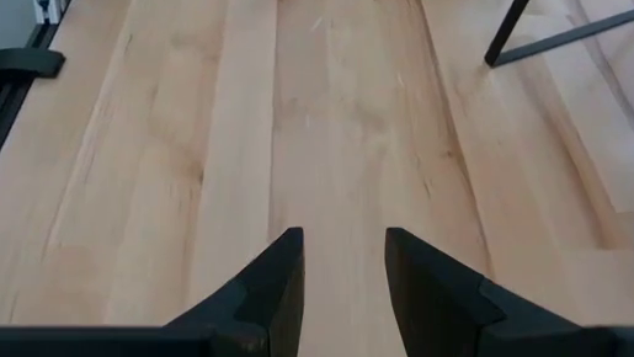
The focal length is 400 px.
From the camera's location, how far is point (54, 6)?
1.156 feet

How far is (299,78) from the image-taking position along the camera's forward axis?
0.32 metres

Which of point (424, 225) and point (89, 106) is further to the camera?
point (89, 106)

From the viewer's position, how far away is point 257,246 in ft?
0.81

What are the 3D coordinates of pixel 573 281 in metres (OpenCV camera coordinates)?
(0.155, 0.062, 0.241)

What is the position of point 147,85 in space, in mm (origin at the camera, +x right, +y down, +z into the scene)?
(-137, -75, 318)

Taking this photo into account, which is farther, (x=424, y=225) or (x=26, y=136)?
(x=26, y=136)

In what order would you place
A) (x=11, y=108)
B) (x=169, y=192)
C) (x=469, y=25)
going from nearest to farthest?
(x=169, y=192) < (x=11, y=108) < (x=469, y=25)

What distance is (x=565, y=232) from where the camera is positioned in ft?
0.84

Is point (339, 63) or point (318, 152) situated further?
point (339, 63)

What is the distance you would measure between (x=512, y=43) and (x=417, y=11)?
0.293 ft

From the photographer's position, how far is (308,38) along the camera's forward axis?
34.8 cm

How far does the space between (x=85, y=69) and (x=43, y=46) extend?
0.169ft

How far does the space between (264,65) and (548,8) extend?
27.7cm

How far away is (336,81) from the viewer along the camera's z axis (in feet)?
1.06

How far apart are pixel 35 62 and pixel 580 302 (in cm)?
43.0

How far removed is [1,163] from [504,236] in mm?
347

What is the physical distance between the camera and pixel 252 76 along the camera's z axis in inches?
12.74

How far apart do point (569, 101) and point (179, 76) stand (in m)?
0.32

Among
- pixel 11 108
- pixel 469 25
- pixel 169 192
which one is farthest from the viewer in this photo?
pixel 469 25

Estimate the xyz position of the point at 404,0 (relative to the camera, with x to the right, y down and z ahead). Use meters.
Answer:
(0.084, -0.171, 0.378)

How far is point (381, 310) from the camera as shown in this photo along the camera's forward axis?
0.754ft

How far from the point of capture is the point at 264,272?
0.247ft
